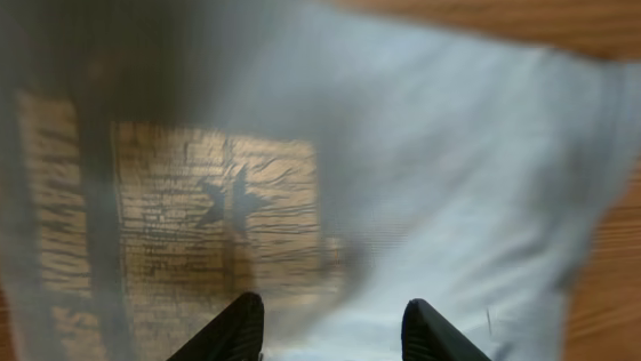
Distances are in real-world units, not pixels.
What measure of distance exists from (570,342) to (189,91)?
328 millimetres

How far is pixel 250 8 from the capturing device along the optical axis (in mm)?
129

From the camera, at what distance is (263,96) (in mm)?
143

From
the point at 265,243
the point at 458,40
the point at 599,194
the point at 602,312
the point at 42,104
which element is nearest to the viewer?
the point at 42,104

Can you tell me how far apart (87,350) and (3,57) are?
0.130 metres

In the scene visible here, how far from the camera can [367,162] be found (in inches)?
6.57

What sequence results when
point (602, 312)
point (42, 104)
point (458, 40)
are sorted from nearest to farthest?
point (42, 104), point (458, 40), point (602, 312)

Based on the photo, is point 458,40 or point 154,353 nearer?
point 458,40

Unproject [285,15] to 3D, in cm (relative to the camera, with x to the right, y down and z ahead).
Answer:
(-1.2, -5.9, 13.3)

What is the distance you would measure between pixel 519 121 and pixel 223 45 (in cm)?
14.0

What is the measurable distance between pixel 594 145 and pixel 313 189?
158 millimetres

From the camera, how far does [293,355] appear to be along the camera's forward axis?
0.209 meters

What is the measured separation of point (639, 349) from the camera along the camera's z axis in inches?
12.48

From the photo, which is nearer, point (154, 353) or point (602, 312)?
point (154, 353)

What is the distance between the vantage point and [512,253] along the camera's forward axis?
21.8 cm

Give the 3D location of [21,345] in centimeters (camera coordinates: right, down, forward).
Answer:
(-13.1, 7.2, 16.7)

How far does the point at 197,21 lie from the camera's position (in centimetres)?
12.7

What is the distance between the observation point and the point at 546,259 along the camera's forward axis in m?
0.230

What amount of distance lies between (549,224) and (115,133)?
0.751ft

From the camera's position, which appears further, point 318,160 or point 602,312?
point 602,312

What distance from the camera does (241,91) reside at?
141 millimetres

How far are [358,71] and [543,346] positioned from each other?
26.4 centimetres

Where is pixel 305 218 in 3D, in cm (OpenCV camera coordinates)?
(-0.7, 1.8, 17.2)
